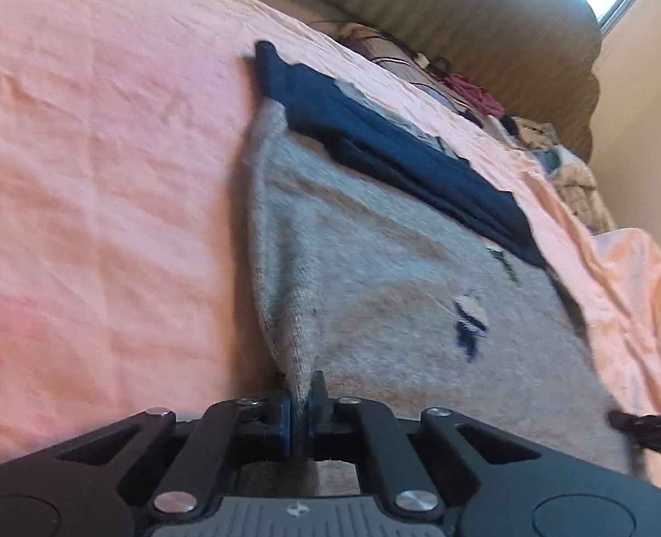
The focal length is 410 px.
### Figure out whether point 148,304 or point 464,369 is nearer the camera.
point 148,304

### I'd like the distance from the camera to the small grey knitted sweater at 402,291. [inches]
approximately 9.5 inches

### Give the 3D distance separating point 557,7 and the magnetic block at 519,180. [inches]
I can't spot any magnetic block.

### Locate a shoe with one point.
I don't see a shoe.

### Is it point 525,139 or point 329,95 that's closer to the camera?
point 329,95

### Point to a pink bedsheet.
56,164

